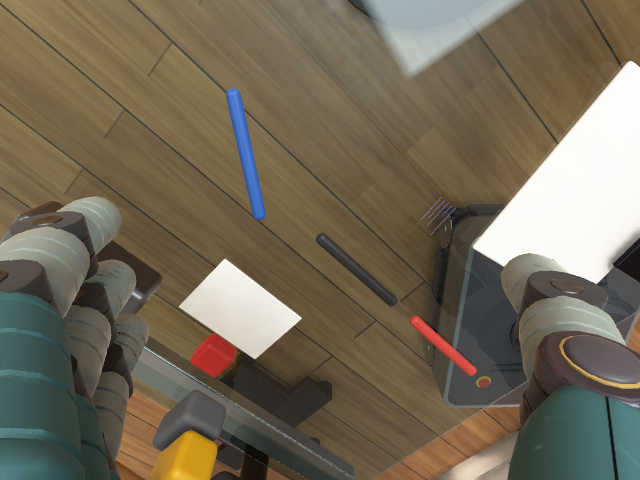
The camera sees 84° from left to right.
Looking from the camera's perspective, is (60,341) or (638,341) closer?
(60,341)

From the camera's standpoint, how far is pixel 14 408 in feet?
0.20

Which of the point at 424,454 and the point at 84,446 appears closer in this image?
the point at 84,446

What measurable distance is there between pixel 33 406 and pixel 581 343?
150 millimetres

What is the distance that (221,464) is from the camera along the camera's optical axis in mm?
1692

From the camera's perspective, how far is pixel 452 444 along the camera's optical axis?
1660 millimetres

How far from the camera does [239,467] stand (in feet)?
5.24

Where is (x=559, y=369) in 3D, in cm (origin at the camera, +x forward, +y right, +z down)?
(11.2, 7.6, 4.1)

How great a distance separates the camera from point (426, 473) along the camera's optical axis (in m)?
1.75

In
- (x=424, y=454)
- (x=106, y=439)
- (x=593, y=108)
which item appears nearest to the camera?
(x=106, y=439)

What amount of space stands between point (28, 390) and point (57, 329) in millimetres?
30

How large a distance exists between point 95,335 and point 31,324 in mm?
67

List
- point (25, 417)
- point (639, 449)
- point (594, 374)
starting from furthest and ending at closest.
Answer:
point (594, 374) → point (639, 449) → point (25, 417)

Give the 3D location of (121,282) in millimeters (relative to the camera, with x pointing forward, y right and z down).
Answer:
(186, -105, 22)

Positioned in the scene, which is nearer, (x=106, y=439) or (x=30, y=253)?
(x=30, y=253)

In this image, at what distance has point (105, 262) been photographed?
19.3cm

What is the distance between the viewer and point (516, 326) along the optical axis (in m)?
0.18

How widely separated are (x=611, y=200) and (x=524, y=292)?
0.983 ft

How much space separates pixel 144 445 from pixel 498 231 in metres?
1.86

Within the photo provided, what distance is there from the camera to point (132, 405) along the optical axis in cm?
152.3

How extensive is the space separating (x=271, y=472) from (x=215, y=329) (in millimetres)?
1646

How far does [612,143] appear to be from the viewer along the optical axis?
0.35 m

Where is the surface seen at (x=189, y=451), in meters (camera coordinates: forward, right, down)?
(0.409, -0.151, 0.245)
